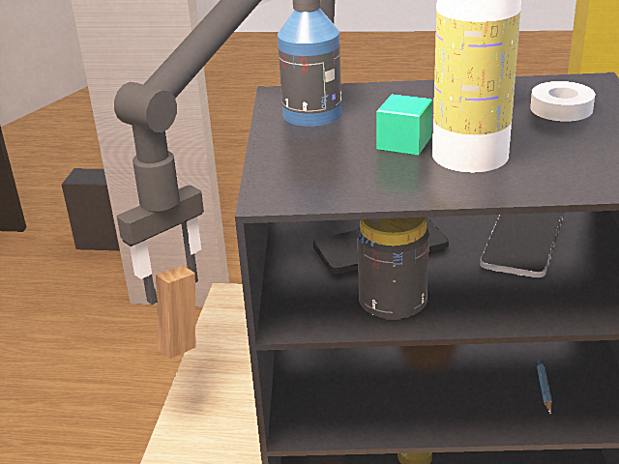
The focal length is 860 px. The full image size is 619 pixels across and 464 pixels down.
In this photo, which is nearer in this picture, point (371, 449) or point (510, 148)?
point (510, 148)

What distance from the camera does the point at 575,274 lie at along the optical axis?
0.94m

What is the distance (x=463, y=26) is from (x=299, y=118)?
9.49 inches

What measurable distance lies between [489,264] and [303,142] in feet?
0.81

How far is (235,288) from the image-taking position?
5.721ft

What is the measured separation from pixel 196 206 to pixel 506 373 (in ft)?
1.56

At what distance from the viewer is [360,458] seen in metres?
1.12

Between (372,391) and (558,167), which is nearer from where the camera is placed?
(558,167)

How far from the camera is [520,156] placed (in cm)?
85.9

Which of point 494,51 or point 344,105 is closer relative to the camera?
point 494,51

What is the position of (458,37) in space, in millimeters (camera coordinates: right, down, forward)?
(135, -175, 770)

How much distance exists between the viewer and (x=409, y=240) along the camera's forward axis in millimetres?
833

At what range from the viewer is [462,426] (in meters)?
0.96

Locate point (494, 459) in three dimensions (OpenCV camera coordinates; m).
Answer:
(0.241, 0.296, 1.111)

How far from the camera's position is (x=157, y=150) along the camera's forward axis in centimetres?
110.5

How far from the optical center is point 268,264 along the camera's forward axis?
0.98 metres

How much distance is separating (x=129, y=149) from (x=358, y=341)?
210.3 centimetres
